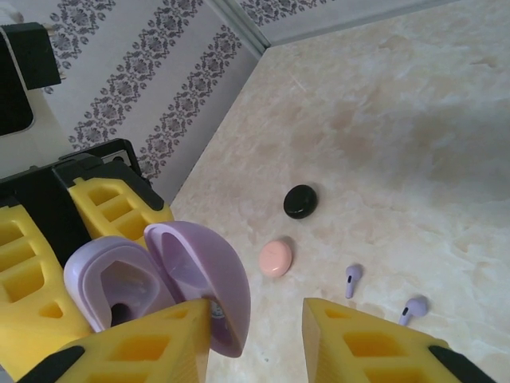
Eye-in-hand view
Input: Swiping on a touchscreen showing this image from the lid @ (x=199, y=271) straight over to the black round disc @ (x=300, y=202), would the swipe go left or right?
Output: right
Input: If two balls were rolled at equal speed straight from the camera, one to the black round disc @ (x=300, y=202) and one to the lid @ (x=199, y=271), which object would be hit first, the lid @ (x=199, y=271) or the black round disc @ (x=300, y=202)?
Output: the lid
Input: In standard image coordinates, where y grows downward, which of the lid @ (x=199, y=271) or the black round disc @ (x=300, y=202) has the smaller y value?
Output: the black round disc
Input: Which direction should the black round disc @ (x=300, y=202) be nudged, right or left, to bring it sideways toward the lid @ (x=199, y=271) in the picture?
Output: left
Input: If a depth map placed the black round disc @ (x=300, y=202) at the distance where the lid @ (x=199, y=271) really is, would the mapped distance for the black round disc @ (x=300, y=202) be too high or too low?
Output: too low
